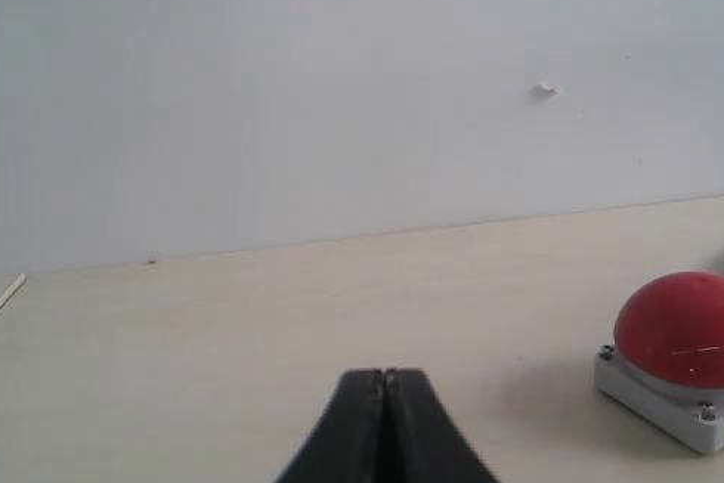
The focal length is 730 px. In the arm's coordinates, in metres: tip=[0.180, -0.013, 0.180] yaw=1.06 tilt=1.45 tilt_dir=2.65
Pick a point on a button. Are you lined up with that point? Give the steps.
Button: pixel (696, 336)
Where the gripper would land if it went straight down: below the picture
Error right in the picture ≈ 0.152 m
Error up in the picture ≈ 0.238 m
Picture right, in the arm's axes = (cos(yaw), sin(yaw)) = (cos(1.06), sin(1.06)) = (0.489, 0.872)
Picture up, in the arm's axes = (-sin(yaw), cos(yaw)) = (-0.872, 0.489)
Move = error right × picture right + error up × picture up = 0.152 × (0.489, 0.872) + 0.238 × (-0.872, 0.489) = (-0.133, 0.249) m
New position = tip + move = (0.180, -0.013) + (-0.133, 0.249) = (0.047, 0.236) m
Distance to move = √((-0.133)² + 0.249²) = 0.282 m
Lined up (within 0.02 m)? 0.282 ≥ 0.02, so no
